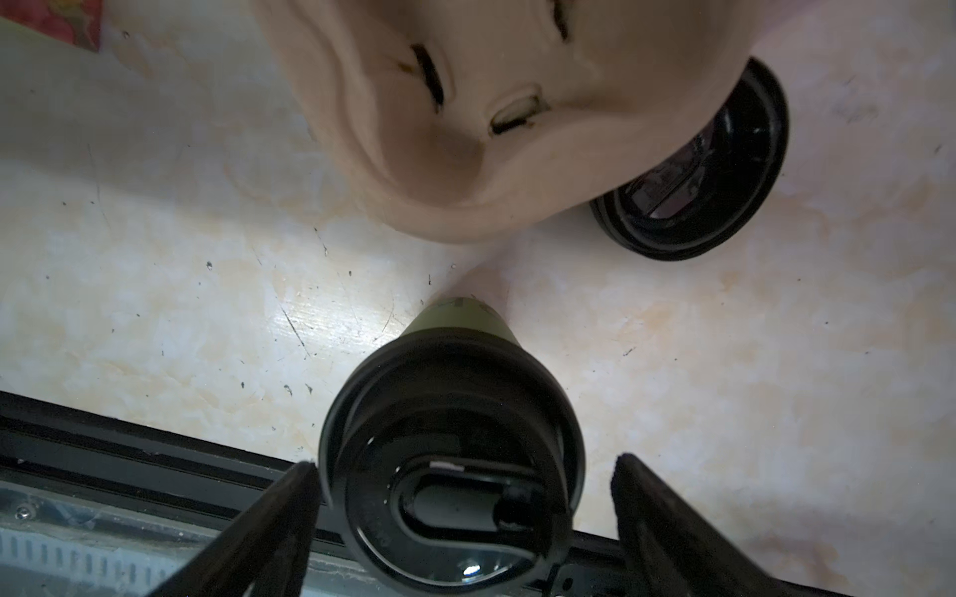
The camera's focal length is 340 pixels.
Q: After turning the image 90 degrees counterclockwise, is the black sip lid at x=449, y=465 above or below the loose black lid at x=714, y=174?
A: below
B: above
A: A
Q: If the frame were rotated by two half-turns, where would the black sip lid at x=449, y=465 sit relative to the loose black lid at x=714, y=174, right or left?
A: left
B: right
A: A
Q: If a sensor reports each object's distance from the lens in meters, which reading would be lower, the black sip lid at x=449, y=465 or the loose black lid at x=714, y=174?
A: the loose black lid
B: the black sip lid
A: B
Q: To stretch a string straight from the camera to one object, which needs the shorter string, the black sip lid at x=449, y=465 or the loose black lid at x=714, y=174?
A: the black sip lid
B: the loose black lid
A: A
